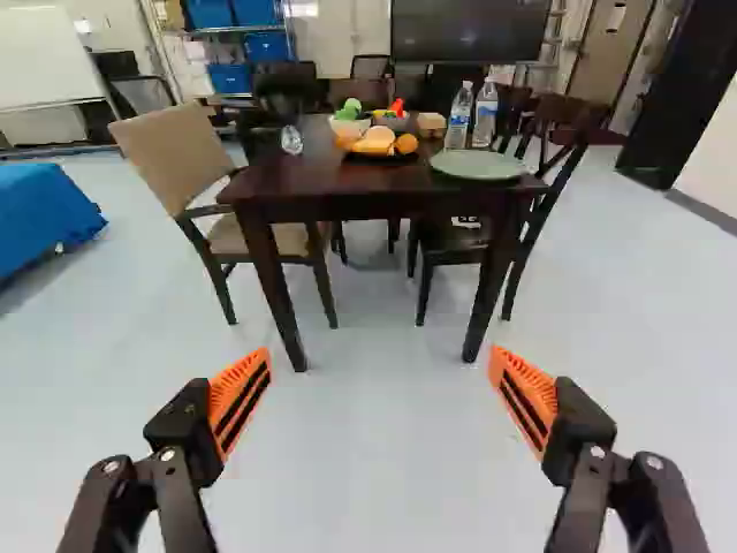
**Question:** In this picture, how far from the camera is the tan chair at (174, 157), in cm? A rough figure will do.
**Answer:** Depth: 84 cm.

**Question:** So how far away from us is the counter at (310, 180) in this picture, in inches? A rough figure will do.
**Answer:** The counter at (310, 180) sits about 25 in away.

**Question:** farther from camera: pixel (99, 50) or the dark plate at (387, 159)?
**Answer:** Pixel (99, 50), it's more distant.

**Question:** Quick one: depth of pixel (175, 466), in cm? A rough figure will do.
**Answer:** Around 10 cm.

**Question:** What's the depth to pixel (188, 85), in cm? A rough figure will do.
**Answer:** The depth is 317 cm.

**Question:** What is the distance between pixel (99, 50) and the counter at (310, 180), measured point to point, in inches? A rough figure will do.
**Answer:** Around 184 in, point to point.

